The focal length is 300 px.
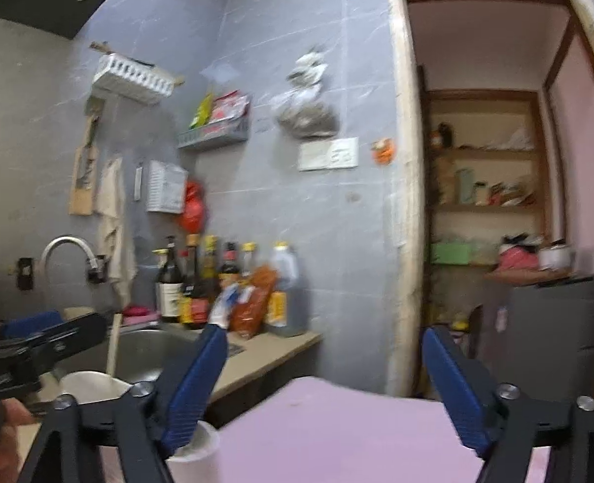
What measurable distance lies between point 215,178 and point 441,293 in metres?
1.611

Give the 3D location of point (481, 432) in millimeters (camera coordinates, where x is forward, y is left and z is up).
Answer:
(61, -50, -54)

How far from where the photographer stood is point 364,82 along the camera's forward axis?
79.0cm

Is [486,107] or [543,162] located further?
[486,107]

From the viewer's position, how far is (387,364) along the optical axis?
0.748 m

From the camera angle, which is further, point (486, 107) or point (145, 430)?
point (486, 107)

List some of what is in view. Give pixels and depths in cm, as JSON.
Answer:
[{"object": "chopstick", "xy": [113, 344], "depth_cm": 25.7}, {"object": "holder", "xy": [198, 459], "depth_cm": 14.6}]

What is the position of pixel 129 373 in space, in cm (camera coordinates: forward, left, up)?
(68.5, 46.7, -35.6)

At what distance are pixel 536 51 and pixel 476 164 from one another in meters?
1.005

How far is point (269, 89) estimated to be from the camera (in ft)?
3.108

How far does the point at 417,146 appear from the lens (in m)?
0.748

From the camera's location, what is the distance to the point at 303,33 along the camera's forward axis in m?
0.891

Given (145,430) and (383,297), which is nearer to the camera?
(145,430)

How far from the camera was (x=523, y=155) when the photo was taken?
156.6 cm

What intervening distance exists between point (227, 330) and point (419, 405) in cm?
55.9

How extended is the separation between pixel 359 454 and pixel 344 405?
11.7cm

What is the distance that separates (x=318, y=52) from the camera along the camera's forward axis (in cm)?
86.1

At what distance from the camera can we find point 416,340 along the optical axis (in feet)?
2.518
